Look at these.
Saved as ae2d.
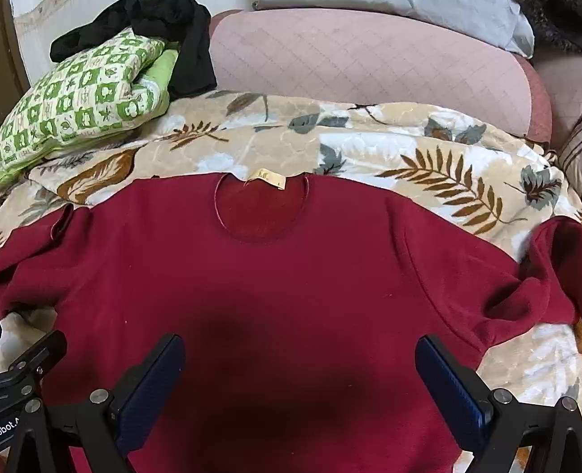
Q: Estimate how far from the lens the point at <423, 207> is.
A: 27.5 cm
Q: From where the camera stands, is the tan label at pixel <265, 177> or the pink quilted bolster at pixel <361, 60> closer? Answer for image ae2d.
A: the tan label
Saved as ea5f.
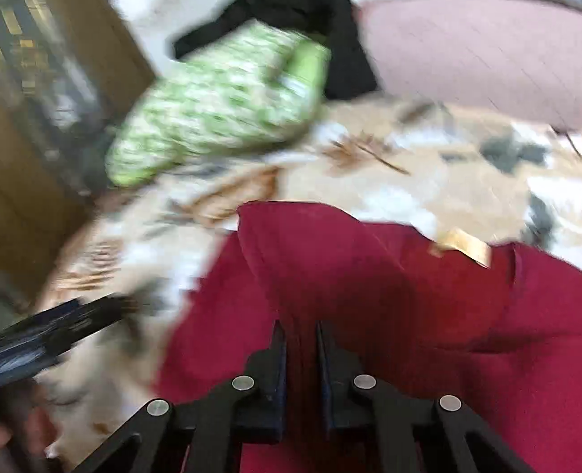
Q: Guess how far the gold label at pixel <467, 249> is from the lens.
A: 17.5 cm
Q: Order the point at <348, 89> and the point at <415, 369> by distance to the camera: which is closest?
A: the point at <415, 369>
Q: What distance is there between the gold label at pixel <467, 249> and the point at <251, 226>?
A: 15.6 cm
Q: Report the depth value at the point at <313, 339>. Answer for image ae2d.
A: 18.9 cm
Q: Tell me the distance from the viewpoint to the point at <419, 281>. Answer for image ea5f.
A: 17.5 cm
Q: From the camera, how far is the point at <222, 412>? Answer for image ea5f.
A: 6.0 cm
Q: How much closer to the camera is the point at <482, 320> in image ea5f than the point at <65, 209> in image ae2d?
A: 9.8 cm
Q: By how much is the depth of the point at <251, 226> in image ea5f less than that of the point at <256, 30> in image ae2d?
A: 22.3 cm
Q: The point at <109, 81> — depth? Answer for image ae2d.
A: 33.2 cm
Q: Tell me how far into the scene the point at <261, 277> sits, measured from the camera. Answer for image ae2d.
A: 22.9 cm
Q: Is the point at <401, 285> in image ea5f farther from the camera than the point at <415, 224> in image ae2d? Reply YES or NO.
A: NO
